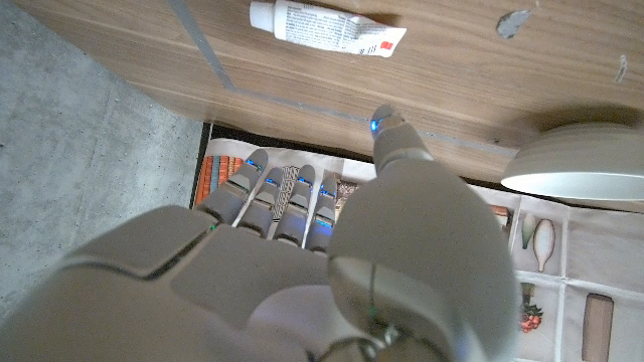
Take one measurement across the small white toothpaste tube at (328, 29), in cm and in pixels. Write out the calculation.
Actual size: about 11.8 cm
Edge pixels: (250, 13), (396, 44)
Size in the image = sqrt((396 - 250)^2 + (44 - 13)^2) = 149 px
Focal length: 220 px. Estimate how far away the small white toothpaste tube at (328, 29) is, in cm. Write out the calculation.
Distance = focal length * actual size / size in the image = 220 * 11.8 / 149 = 17.4 cm
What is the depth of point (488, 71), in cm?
20.3
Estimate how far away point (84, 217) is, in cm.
40.9
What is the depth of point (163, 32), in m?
0.25
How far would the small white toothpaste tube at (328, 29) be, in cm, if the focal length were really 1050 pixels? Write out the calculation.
Distance = focal length * actual size / size in the image = 1050 * 11.8 / 149 = 83.2 cm
